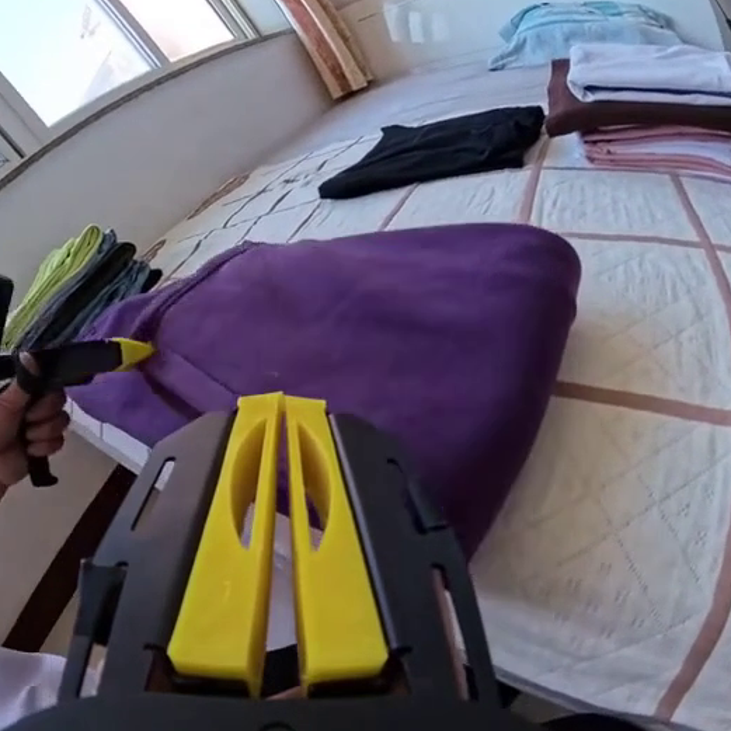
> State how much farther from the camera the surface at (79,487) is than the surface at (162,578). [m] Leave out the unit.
0.858
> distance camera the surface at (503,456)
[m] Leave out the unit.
0.169
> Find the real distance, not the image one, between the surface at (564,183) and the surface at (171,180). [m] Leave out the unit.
1.121
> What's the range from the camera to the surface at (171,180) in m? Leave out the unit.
1.085
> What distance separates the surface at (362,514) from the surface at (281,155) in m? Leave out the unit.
1.324
